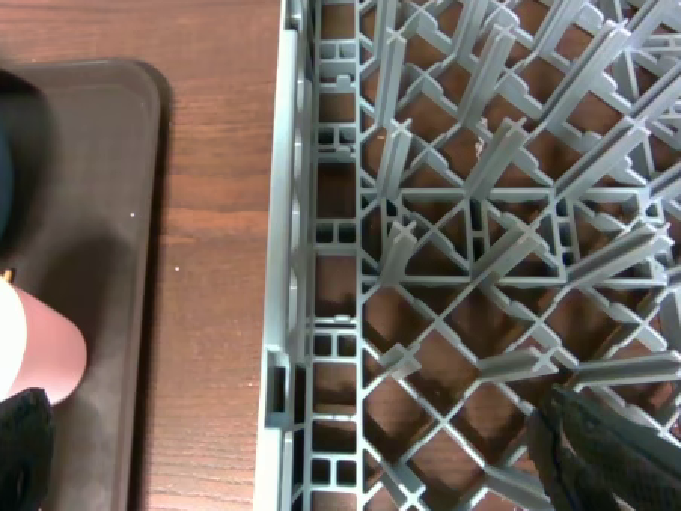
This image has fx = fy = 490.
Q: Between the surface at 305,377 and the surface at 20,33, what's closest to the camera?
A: surface at 305,377
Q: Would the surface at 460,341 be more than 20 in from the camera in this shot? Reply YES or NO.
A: NO.
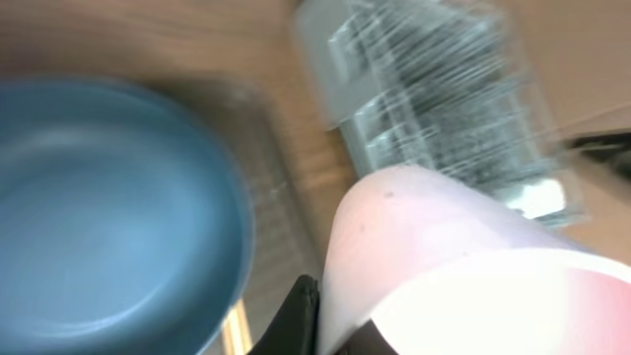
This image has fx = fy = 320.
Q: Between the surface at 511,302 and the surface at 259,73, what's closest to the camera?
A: surface at 511,302
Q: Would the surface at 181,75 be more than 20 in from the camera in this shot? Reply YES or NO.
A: NO.
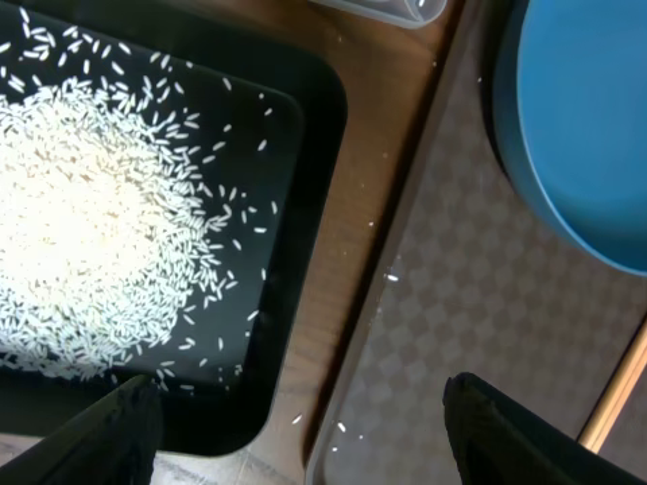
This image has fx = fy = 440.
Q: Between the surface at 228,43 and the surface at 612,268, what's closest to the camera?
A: surface at 228,43
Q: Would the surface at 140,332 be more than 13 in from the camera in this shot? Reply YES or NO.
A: NO.
